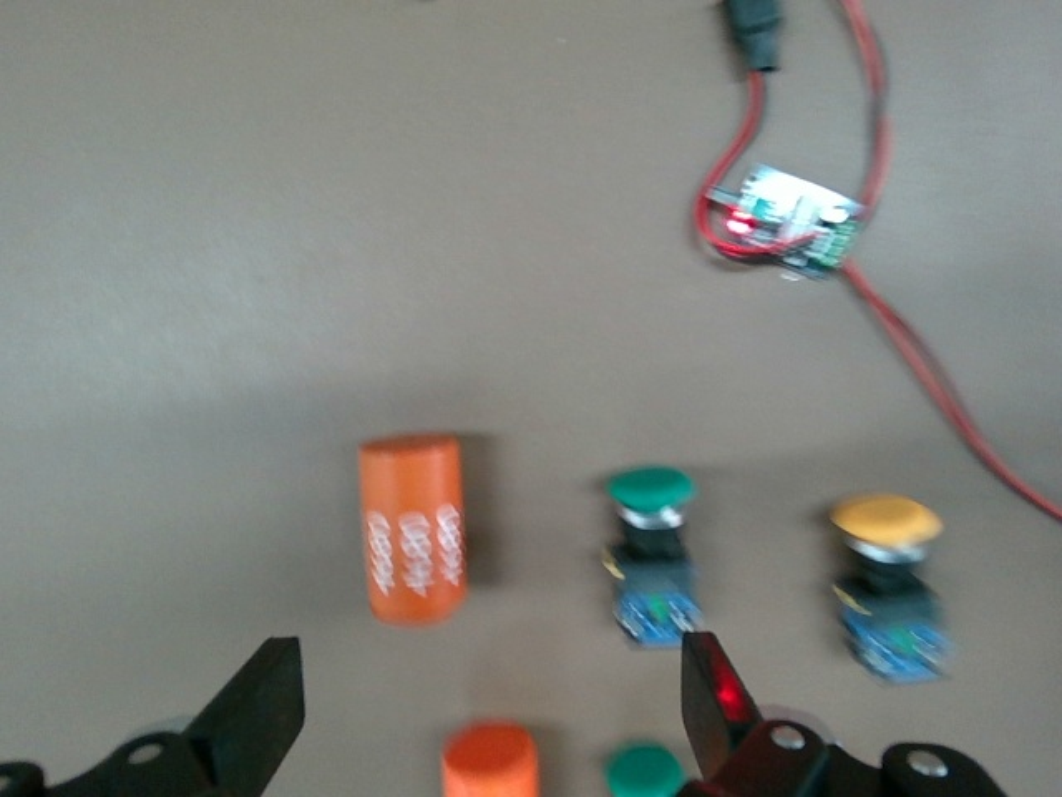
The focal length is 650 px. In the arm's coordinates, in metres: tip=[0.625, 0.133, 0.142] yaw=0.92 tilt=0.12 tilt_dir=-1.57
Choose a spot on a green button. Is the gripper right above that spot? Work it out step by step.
Green button: at (651, 557)
Going straight down, the gripper lands at: (544, 482)
Gap right in the image ≈ 0.051 m
Gap up in the image ≈ -0.030 m
Image right, in the arm's axes = (cos(yaw), sin(yaw)) = (cos(0.92), sin(0.92)) = (0.606, 0.796)
Image up, in the arm's axes = (-sin(yaw), cos(yaw)) = (-0.796, 0.606)
Move = gap right · image right + gap up · image up = 0.051 · (0.606, 0.796) + (-0.030) · (-0.796, 0.606) = (0.055, 0.022) m
New position = tip + move = (0.625, 0.133) + (0.055, 0.022) = (0.680, 0.155) m
Length of the move = √(0.055² + 0.022²) = 0.059 m
Lined up (within 0.02 m)? 0.059 ≥ 0.02, so no
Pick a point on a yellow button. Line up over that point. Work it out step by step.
Yellow button: at (888, 581)
Going straight down, the gripper lands at: (544, 482)
Gap right in the image ≈ 0.156 m
Gap up in the image ≈ -0.040 m
Image right, in the arm's axes = (cos(yaw), sin(yaw)) = (cos(0.92), sin(0.92)) = (0.606, 0.796)
Image up, in the arm's axes = (-sin(yaw), cos(yaw)) = (-0.796, 0.606)
Move = gap right · image right + gap up · image up = 0.156 · (0.606, 0.796) + (-0.040) · (-0.796, 0.606) = (0.126, 0.100) m
New position = tip + move = (0.625, 0.133) + (0.126, 0.100) = (0.751, 0.233) m
Length of the move = √(0.126² + 0.100²) = 0.161 m
Lined up before the move (within 0.02 m)? 0.161 ≥ 0.02, so no
